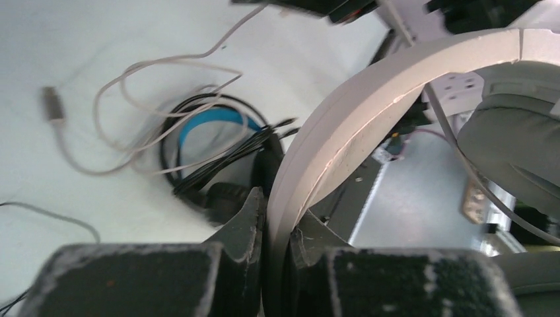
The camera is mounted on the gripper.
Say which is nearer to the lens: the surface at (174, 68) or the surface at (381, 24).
Looks like the surface at (174, 68).
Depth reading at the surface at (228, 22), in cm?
Around 50.5 cm.
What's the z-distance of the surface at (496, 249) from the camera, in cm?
Its depth is about 75.3 cm.
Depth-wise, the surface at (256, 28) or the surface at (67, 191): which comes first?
the surface at (67, 191)
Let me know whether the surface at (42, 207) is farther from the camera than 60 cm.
No.
